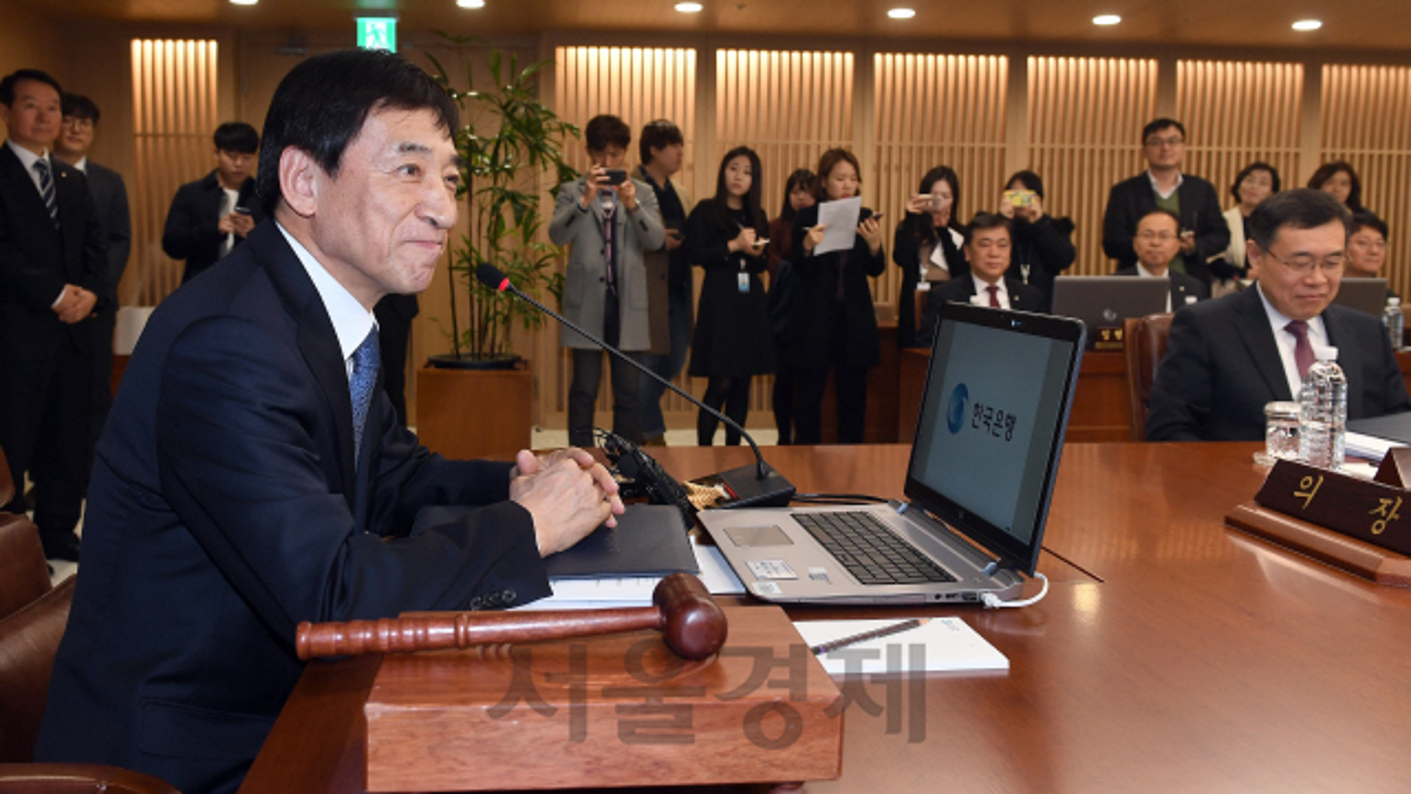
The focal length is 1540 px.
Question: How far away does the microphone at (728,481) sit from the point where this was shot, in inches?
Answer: It's about 77.5 in away.

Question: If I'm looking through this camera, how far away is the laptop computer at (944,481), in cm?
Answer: Estimated at 175.8 cm.

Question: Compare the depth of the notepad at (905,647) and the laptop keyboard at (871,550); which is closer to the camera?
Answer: Closer: the notepad

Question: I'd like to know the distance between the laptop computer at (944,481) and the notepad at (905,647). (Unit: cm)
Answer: About 37.5 cm.

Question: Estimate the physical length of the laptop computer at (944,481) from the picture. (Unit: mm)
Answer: It's about 424 mm long.

